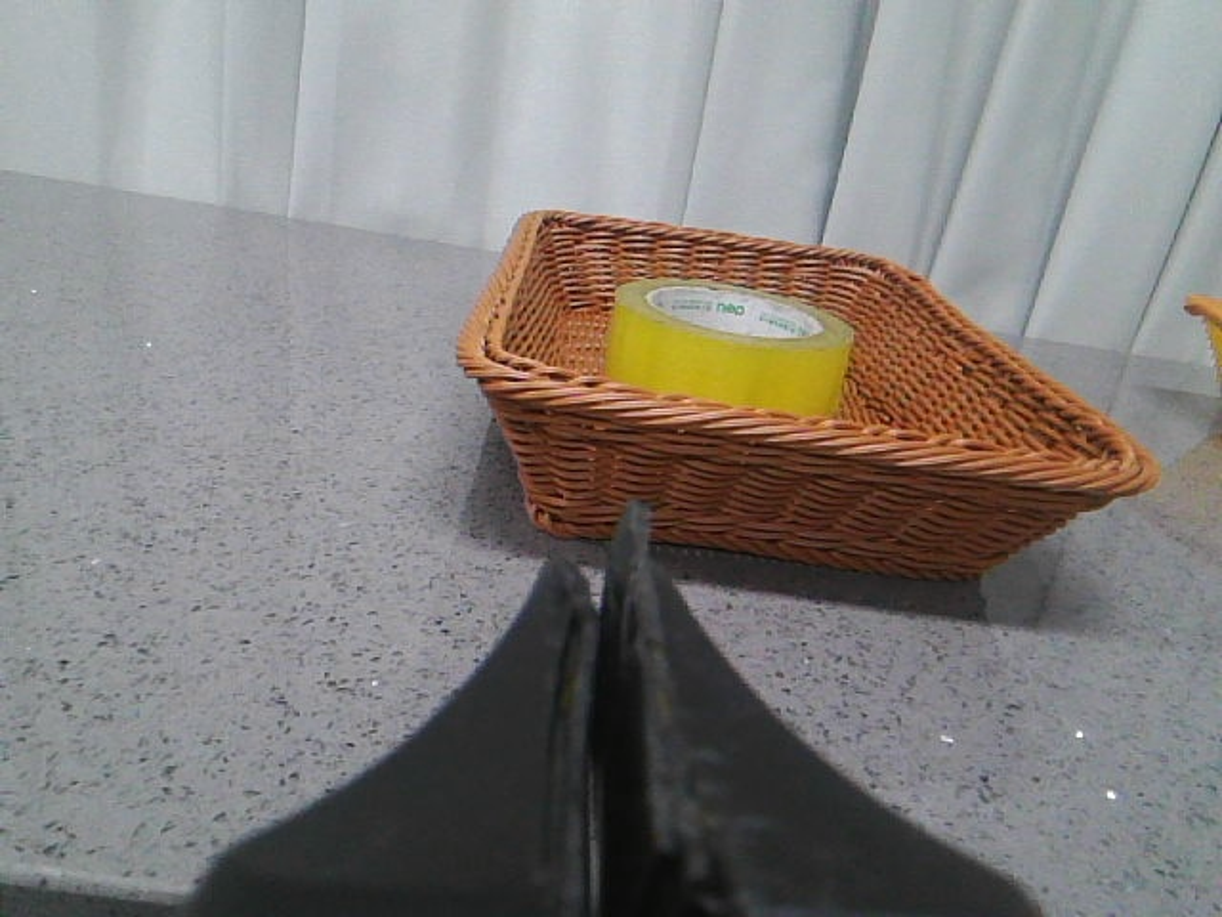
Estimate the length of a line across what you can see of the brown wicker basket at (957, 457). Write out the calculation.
Real span ≈ 23.8 cm
Edge pixels: (460, 362), (1133, 439)
Span in pixels = √((1133 − 460)² + (439 − 362)²) = 677 px
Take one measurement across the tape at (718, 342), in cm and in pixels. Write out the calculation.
Real span ≈ 10.5 cm
Edge pixels: (611, 324), (846, 364)
Span in pixels = √((846 − 611)² + (364 − 324)²) = 238 px
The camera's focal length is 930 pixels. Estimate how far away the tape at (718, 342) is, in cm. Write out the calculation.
Depth = focal length × real span / span in pixels = 930 × 10.5 / 238 = 41.0 cm
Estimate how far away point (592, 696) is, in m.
0.096
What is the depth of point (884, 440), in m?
0.295
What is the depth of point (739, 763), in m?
0.068
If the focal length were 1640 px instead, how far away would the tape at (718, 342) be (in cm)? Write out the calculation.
Depth = focal length × real span / span in pixels = 1640 × 10.5 / 238 = 72.4 cm
